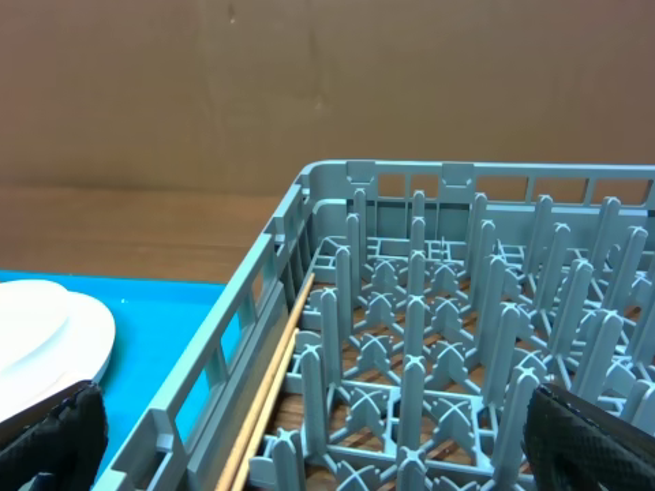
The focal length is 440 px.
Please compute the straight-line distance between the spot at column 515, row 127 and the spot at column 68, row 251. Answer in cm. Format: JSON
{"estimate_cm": 56.2}
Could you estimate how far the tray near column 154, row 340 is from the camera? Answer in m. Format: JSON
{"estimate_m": 0.375}
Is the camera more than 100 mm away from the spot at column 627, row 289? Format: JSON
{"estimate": true}
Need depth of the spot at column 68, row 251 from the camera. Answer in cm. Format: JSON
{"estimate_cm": 52.4}
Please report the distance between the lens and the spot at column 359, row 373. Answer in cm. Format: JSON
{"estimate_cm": 31.9}
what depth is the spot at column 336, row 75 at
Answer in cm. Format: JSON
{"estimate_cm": 55.2}
